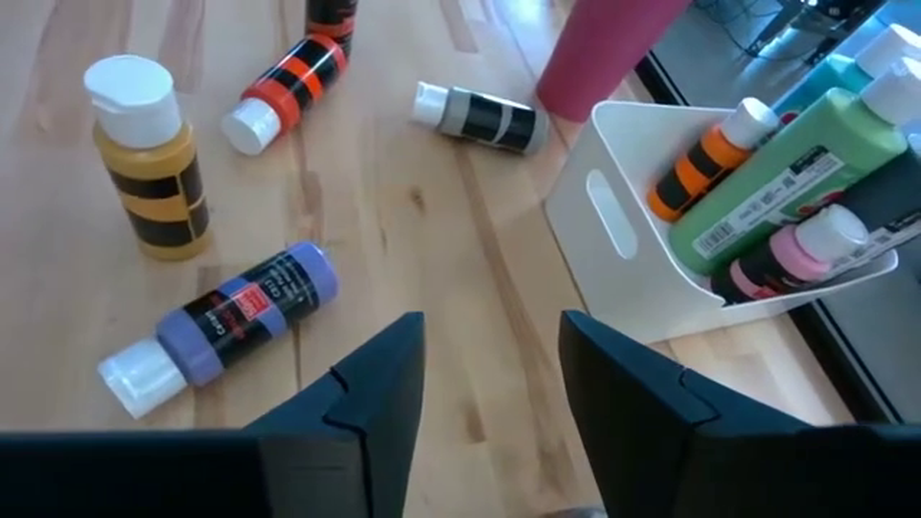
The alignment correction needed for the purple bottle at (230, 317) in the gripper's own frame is 107 millimeters to the left and 39 millimeters down.
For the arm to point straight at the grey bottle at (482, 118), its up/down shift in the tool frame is 29 millimeters up.
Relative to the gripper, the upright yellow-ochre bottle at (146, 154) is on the left.
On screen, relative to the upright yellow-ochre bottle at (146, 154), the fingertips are lower.
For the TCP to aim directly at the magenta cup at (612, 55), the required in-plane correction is 106 millimeters to the right and 73 millimeters up.
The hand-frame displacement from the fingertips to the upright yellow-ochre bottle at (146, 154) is 131 millimeters to the left, 29 millimeters up and 85 millimeters forward.
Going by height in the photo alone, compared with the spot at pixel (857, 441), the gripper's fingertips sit higher.
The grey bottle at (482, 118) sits 247 millimeters from the gripper's fingertips.
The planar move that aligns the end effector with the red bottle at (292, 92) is 111 millimeters to the left and 48 millimeters up.
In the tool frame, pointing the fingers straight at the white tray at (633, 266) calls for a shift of 85 millimeters to the right and 39 millimeters down.
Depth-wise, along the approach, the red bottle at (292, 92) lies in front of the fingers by 204 millimeters.
